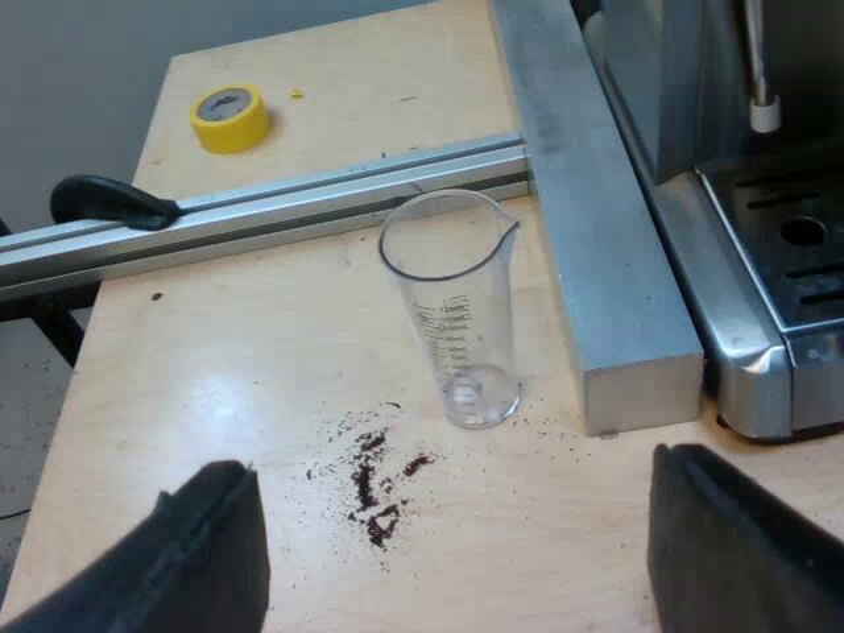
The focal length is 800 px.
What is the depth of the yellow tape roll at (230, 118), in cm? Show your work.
Physical size ≈ 5.2 cm
Edge pixels: (197, 133), (263, 105)
Size in pixels = sqrt((263 - 197)^2 + (133 - 105)^2) = 72 px
Depth = focal length * physical size / size in pixels = 800 * 5.2 / 72 = 57.8 cm
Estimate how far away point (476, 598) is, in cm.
33.5
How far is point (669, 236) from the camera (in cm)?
38.3
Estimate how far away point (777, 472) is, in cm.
34.7
